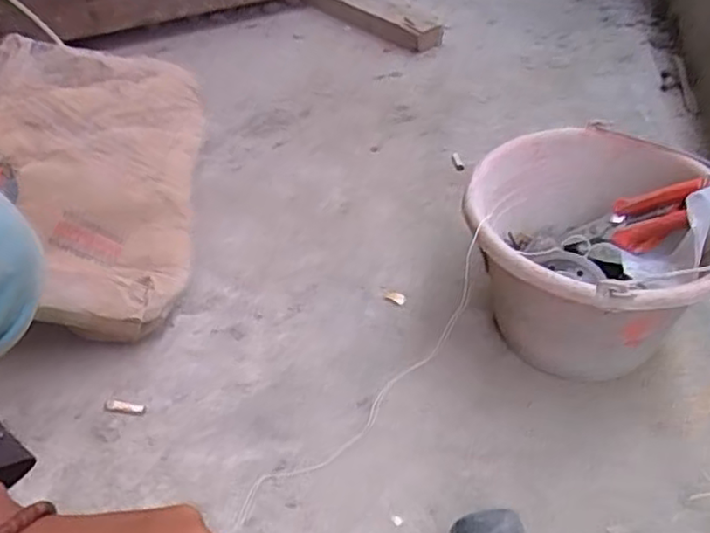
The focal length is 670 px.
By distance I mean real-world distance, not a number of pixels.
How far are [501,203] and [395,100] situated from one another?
1.386 feet

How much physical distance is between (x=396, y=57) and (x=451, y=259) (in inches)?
21.53

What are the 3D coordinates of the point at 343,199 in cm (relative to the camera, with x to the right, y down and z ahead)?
(-1.4, -8.5, 86.0)

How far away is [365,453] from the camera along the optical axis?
1.915 ft

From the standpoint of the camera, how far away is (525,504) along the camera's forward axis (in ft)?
1.80

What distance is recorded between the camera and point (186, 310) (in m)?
0.72

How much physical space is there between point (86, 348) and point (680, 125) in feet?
3.02

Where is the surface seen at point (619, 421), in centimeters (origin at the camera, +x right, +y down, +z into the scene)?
(24.2, 14.2, 60.4)

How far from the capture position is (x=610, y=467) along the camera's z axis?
22.36 inches

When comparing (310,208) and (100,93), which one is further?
(310,208)

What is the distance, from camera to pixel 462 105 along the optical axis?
103.4cm

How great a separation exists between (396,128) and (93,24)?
1.822ft

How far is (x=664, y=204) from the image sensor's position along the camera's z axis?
63.4 cm

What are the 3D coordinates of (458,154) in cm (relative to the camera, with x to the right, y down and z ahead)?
(14.2, -15.5, 92.1)

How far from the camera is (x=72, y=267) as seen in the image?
643mm

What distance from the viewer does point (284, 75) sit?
1.16 m

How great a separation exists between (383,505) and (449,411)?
113 millimetres

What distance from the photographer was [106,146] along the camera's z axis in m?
0.72

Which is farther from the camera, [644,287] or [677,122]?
[677,122]

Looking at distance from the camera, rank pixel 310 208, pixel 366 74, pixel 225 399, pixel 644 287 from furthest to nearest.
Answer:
1. pixel 366 74
2. pixel 310 208
3. pixel 225 399
4. pixel 644 287

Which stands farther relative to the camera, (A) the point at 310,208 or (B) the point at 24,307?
(A) the point at 310,208

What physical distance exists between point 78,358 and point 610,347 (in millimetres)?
502

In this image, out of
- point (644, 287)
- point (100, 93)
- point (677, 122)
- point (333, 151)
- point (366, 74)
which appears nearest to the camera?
point (644, 287)
